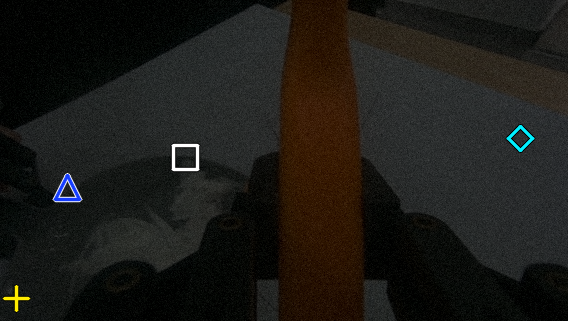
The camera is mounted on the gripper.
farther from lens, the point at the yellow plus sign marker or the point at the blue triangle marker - The point at the blue triangle marker.
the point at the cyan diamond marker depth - 257mm.
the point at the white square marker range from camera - 291mm.
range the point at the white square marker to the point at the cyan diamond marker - 311mm.
